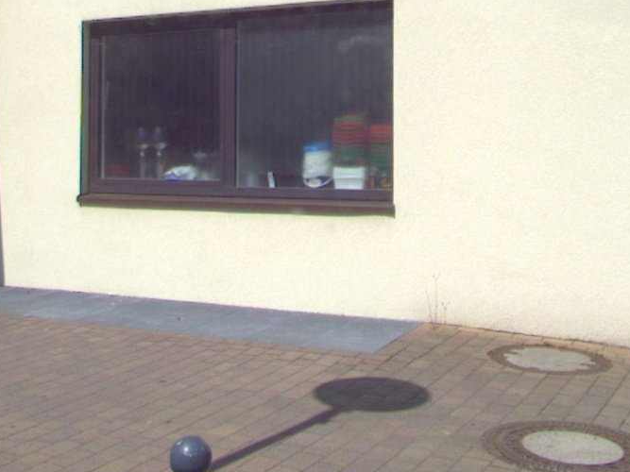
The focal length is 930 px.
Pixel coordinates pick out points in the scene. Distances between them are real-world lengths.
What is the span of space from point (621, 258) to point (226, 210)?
303cm

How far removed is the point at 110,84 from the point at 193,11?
117 centimetres

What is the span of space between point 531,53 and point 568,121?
0.52m

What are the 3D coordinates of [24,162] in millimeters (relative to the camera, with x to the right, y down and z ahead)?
(-2693, -648, 8425)

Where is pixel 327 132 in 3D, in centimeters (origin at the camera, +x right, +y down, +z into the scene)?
(9, -78, 721)

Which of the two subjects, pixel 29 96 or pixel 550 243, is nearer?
pixel 550 243

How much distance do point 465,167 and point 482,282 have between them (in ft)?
2.59

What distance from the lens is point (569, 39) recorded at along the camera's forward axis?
6303mm

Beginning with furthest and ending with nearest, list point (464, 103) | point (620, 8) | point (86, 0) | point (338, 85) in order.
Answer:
point (86, 0) > point (338, 85) > point (464, 103) > point (620, 8)

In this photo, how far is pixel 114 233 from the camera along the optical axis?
8.04 m

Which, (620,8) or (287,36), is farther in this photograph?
(287,36)

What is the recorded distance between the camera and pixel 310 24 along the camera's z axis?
7.14 metres

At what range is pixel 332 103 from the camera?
7174mm

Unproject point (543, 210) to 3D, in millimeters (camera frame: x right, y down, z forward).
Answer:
(1557, -171, 6456)

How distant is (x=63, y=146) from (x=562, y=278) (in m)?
4.42

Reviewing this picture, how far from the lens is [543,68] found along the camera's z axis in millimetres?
6378

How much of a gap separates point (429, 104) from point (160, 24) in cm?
253

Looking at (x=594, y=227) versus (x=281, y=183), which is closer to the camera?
(x=594, y=227)

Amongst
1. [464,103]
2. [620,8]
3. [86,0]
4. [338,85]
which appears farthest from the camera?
[86,0]

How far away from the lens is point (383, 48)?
694 cm

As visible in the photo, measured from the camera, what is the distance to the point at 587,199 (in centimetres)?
635

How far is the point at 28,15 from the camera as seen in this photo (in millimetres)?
8270

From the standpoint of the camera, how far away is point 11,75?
27.6ft
